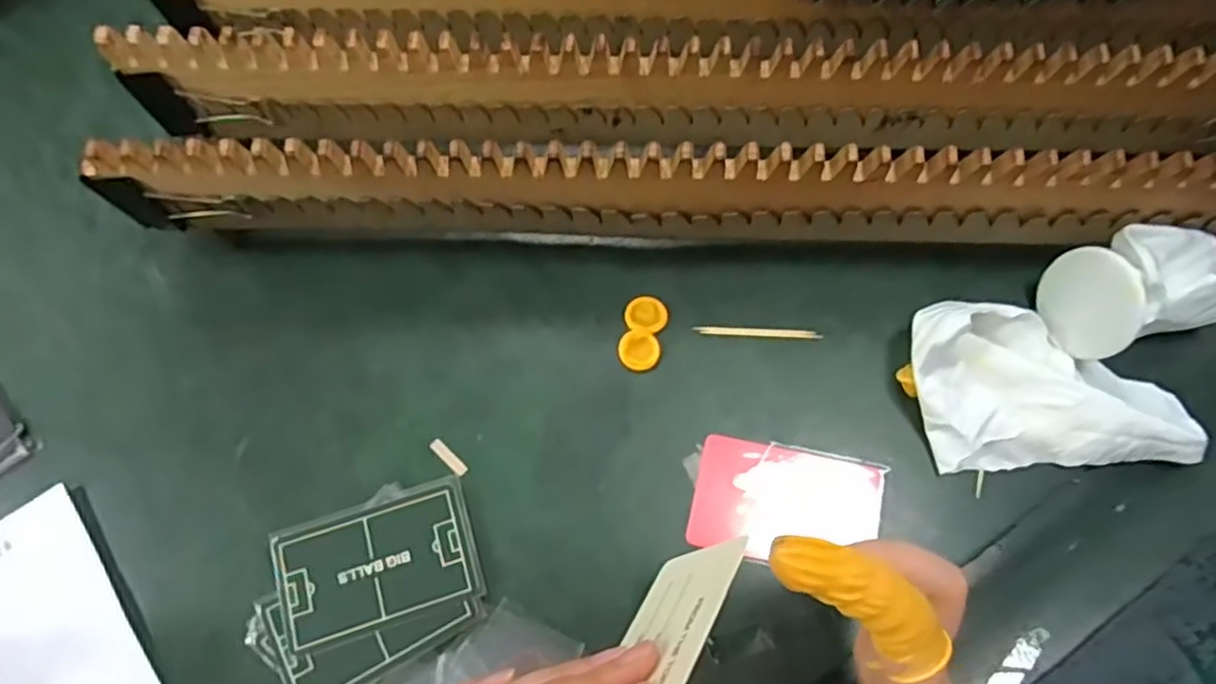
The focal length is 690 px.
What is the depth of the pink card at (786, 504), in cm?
32.6
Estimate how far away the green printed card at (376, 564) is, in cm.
31.5
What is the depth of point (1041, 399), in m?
0.304
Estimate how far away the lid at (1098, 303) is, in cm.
33.0
